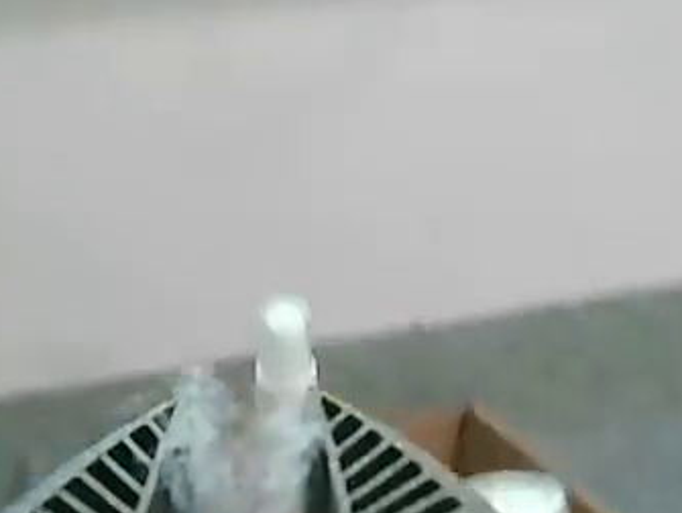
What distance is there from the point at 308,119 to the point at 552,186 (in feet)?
0.529

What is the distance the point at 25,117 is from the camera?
1.486 ft

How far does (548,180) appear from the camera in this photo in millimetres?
564

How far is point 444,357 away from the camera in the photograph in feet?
1.804

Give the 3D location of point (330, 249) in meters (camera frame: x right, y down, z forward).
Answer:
(-0.006, -0.004, 0.539)

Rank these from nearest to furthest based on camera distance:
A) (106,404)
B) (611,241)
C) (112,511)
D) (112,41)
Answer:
1. (112,511)
2. (112,41)
3. (106,404)
4. (611,241)

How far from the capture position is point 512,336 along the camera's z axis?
1.867 feet

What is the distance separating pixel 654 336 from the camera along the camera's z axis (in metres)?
0.569

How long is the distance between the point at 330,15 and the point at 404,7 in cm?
4.0

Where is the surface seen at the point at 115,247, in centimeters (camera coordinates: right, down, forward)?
(-12.4, -0.5, 49.8)

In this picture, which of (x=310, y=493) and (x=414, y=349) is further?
(x=414, y=349)

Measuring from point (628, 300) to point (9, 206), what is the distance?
1.259ft

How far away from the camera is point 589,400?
51.6cm

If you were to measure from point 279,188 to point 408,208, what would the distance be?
3.13 inches

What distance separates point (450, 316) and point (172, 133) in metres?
0.216

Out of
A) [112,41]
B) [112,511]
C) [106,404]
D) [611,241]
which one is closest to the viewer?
[112,511]

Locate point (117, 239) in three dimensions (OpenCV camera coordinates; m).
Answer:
(-0.123, -0.010, 0.496)

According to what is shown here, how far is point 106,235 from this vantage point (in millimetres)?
494

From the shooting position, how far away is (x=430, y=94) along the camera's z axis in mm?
516

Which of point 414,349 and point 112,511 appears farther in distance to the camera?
point 414,349

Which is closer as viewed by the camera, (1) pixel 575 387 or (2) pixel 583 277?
(1) pixel 575 387

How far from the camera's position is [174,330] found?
531mm

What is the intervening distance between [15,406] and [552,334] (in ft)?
1.053
